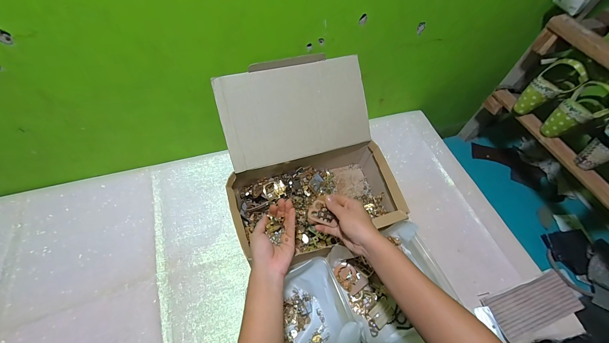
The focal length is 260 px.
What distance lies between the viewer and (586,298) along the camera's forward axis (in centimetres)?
68.8

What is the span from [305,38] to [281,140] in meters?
0.207

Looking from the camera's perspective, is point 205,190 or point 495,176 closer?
point 205,190

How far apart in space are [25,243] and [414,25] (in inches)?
36.63

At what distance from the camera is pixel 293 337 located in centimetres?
48.2

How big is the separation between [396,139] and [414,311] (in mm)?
506

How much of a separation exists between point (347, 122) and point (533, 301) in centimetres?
52.7

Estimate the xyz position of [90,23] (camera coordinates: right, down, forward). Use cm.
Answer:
(-31.1, -21.5, 38.5)

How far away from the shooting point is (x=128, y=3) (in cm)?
39.1

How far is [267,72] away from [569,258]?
93.2cm

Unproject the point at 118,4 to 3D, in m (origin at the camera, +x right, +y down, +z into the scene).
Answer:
(-0.271, -0.244, 0.386)

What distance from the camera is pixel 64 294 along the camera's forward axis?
0.499 metres

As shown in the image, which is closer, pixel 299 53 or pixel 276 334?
pixel 276 334

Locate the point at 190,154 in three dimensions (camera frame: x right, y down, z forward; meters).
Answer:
(-0.283, -0.042, 0.656)

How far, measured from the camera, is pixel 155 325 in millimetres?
483

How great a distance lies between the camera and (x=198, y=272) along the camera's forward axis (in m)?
0.533

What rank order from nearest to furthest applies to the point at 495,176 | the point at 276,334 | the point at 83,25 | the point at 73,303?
the point at 276,334 < the point at 83,25 < the point at 73,303 < the point at 495,176

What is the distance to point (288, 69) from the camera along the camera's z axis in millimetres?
557

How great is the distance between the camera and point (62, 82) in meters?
0.436

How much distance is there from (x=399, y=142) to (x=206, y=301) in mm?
620

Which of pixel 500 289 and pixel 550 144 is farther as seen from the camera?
pixel 550 144

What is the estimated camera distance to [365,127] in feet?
1.975

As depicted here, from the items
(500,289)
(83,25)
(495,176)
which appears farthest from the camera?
(495,176)
